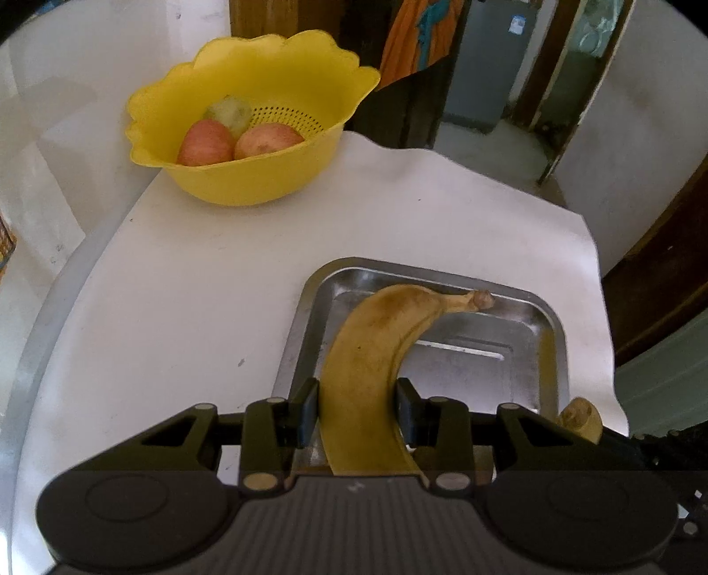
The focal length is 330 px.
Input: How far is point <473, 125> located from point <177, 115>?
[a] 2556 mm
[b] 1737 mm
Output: b
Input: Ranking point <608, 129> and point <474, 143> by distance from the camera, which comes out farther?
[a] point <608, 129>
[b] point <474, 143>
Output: b
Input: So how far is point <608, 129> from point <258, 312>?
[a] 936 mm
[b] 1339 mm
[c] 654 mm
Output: b
